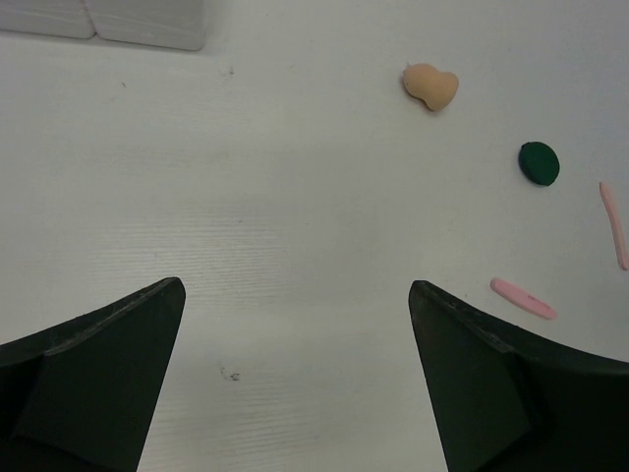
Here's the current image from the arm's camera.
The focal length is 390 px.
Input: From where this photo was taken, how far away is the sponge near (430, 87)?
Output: 37.9 centimeters
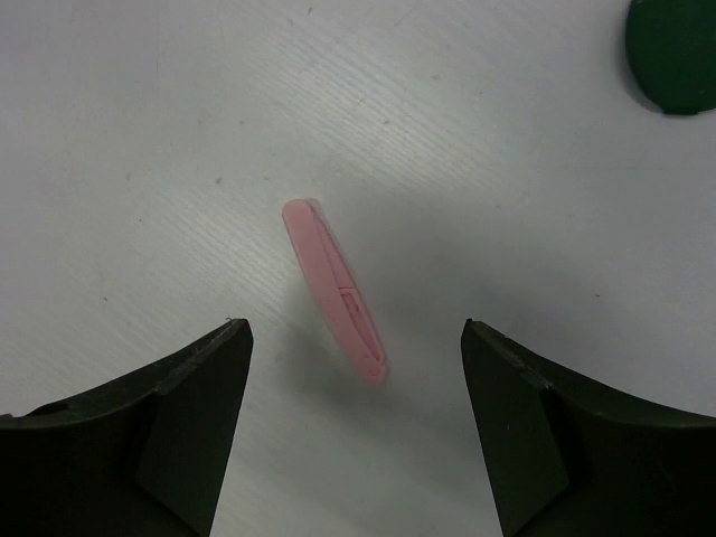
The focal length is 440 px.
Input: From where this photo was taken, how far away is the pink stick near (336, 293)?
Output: 17.5 centimeters
